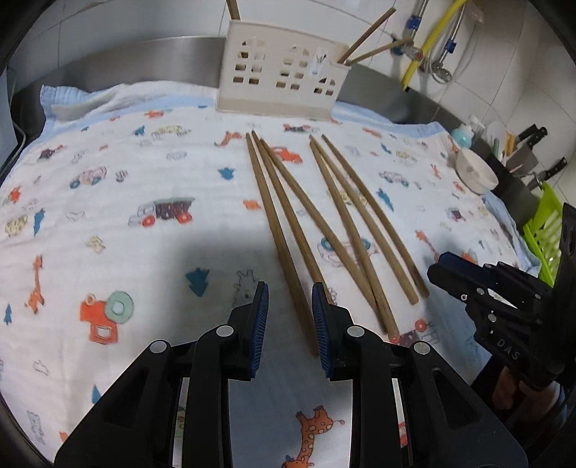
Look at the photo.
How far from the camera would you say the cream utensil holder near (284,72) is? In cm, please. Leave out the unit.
25.0
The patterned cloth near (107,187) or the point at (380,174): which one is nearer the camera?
patterned cloth near (107,187)
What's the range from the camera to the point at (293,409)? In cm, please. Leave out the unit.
9.5
